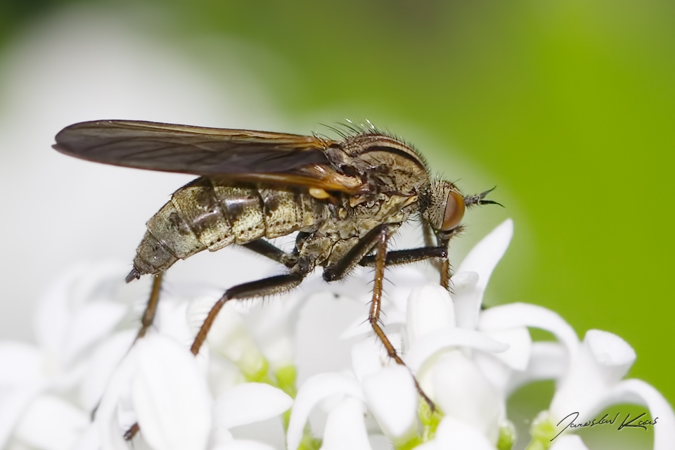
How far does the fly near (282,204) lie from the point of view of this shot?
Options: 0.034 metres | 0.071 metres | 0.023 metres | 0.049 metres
0.049 metres

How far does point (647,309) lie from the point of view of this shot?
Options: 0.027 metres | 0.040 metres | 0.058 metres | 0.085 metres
0.058 metres

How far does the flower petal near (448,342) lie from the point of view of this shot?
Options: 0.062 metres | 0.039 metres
0.039 metres

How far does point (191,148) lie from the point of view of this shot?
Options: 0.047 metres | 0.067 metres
0.047 metres

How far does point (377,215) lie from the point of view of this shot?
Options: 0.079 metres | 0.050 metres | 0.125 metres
0.050 metres

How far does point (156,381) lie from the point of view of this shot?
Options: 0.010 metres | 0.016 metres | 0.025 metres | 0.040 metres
0.040 metres

